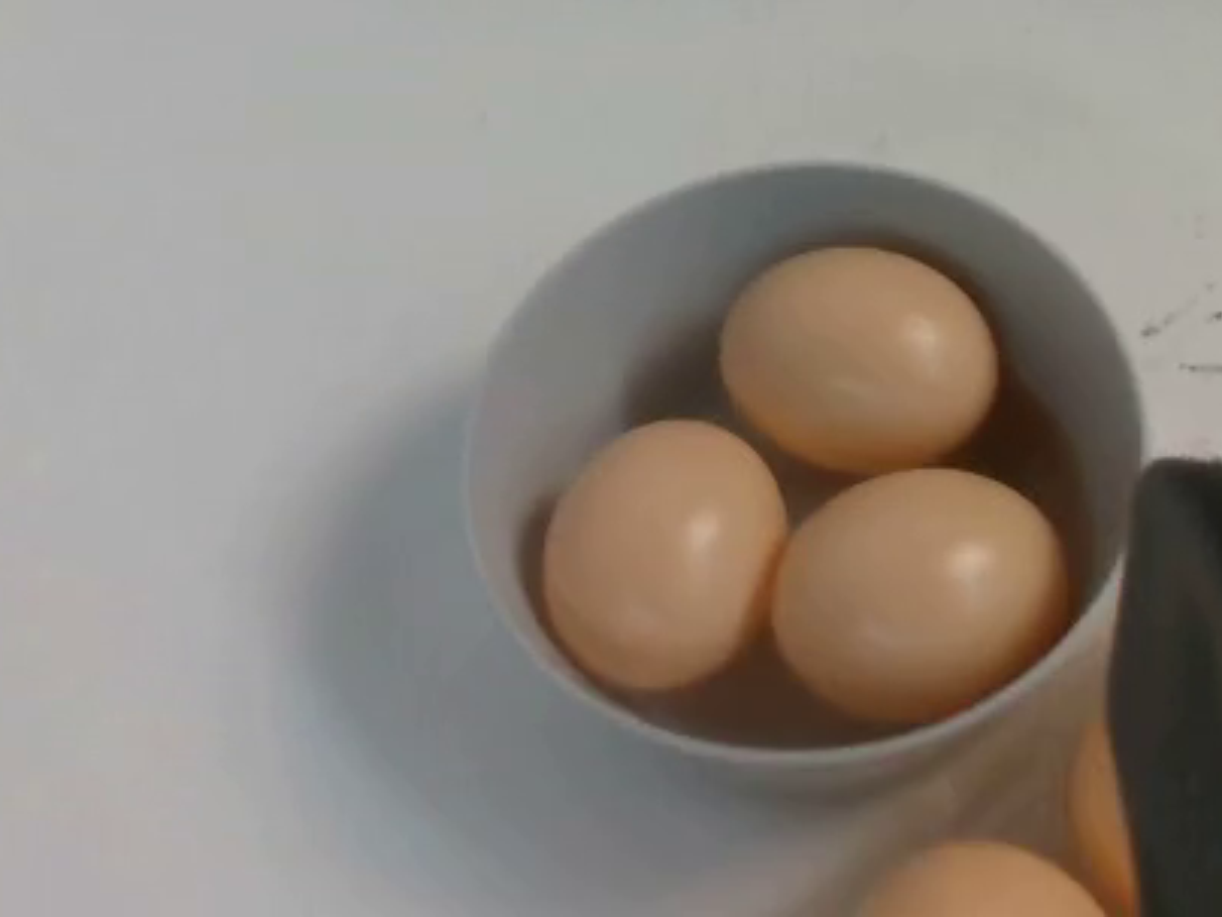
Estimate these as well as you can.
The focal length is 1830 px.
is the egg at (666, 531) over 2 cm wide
Yes.

